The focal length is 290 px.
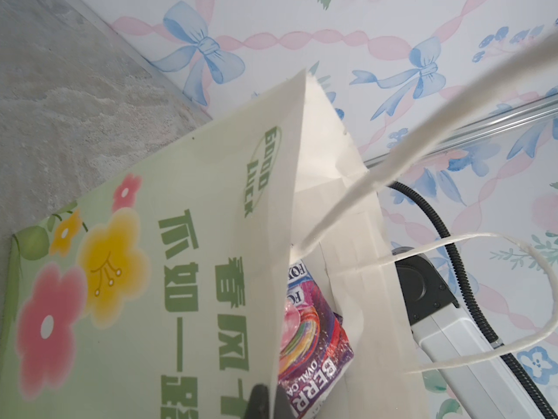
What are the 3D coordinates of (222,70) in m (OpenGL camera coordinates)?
(-0.099, 0.219, -0.517)

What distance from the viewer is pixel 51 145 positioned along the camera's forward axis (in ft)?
0.929

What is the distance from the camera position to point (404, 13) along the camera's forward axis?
47.7cm

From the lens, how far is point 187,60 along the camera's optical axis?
489mm

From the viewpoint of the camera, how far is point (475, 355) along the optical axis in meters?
0.279

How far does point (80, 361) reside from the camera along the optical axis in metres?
0.142

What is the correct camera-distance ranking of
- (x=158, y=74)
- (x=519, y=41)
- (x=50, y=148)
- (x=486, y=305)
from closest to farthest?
(x=50, y=148)
(x=158, y=74)
(x=519, y=41)
(x=486, y=305)

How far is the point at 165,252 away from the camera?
4.99 inches

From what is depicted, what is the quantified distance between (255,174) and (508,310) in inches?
29.33

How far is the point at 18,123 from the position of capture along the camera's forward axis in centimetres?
26.2

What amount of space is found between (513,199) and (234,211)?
0.797m

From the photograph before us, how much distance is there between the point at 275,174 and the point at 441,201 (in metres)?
0.767

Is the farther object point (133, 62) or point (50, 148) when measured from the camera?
point (133, 62)

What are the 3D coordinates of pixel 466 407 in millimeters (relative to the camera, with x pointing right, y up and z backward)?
(193, -191, -290)

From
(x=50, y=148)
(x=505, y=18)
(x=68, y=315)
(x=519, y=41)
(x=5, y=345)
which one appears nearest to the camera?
(x=68, y=315)

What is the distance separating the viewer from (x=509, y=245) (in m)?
0.660

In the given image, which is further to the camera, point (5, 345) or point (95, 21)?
point (95, 21)

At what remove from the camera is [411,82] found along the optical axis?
1.978 feet

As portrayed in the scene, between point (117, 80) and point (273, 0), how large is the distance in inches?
9.33

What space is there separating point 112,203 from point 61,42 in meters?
0.274

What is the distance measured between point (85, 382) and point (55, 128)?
25.4 cm

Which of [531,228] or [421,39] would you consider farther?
[531,228]

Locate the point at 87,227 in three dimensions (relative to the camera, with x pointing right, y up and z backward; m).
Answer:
(-0.114, -0.010, -0.170)
